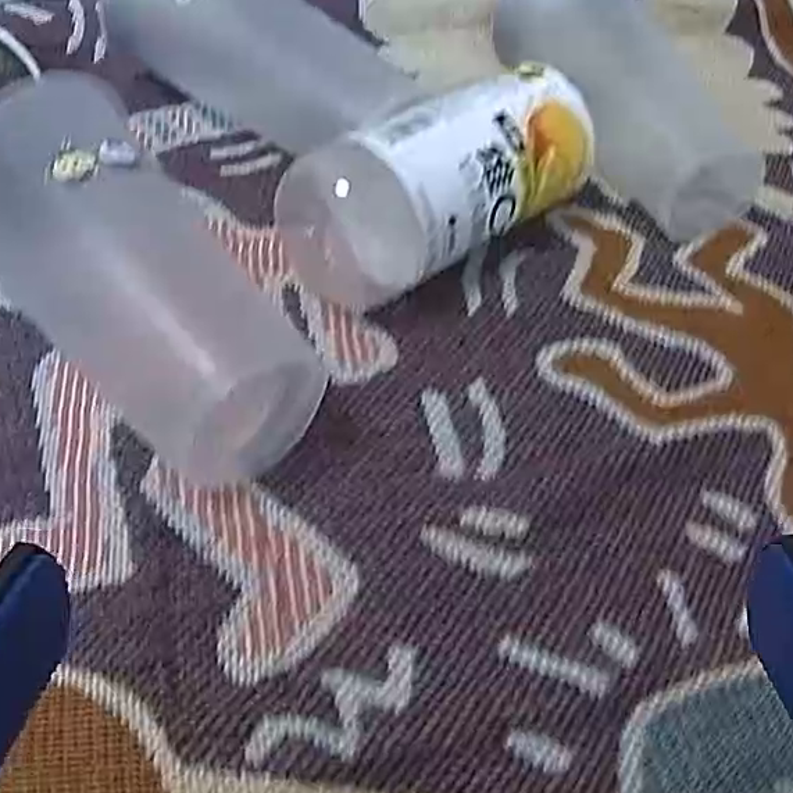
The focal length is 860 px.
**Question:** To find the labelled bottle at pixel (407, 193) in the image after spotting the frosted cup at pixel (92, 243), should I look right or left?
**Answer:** Right

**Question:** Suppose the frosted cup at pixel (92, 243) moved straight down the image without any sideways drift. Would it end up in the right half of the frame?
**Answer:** No

